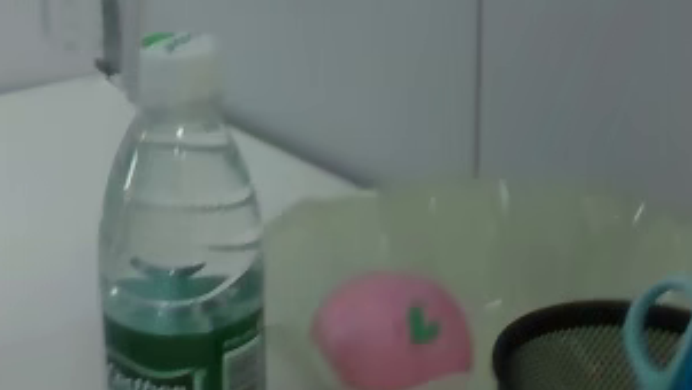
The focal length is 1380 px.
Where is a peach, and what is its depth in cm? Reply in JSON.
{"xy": [392, 333], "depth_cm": 54.5}
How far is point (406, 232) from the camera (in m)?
0.673
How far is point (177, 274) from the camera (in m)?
0.476
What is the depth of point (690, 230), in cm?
61.4
